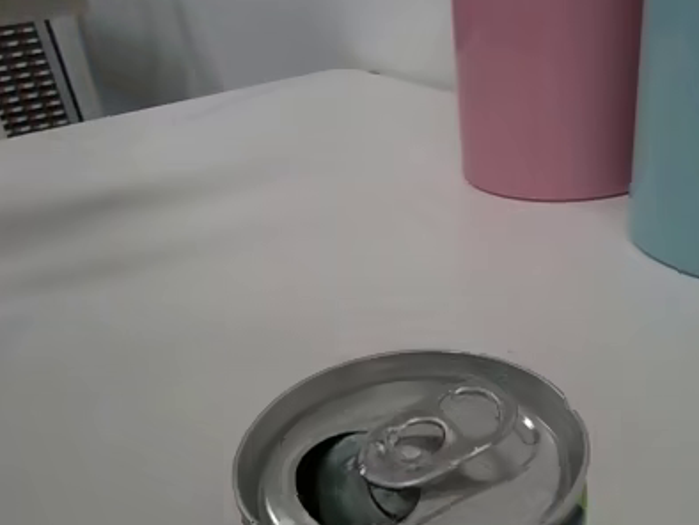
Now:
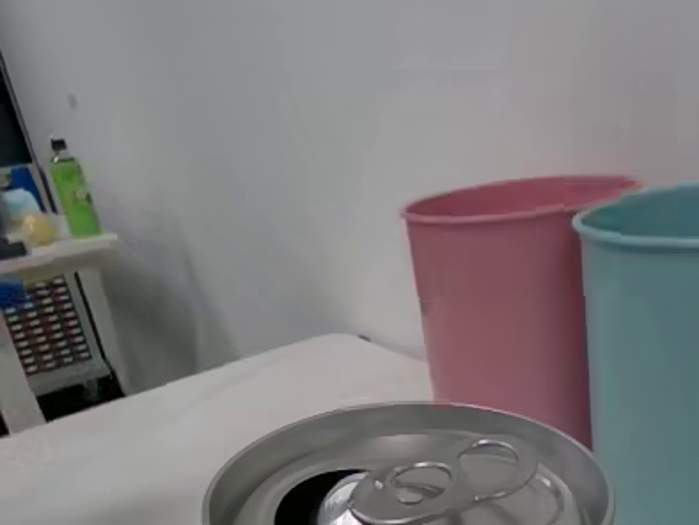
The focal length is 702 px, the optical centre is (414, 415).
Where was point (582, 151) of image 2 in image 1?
out of view
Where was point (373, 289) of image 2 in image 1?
[388, 9]
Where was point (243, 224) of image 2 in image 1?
out of view
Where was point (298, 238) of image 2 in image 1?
out of view
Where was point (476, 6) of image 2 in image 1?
out of view
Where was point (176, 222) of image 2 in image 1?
out of view
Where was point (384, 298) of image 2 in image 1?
[399, 19]
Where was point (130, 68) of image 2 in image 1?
out of view
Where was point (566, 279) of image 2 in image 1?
out of view
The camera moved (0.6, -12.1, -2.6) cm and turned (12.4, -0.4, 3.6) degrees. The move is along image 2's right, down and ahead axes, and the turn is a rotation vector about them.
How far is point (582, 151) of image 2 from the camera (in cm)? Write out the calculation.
Same point in image 1: out of view, so can't triangulate
Estimated depth: about 54.0 cm
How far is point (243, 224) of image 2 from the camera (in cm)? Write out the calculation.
Same point in image 1: out of view, so can't triangulate
Estimated depth: about 121.6 cm
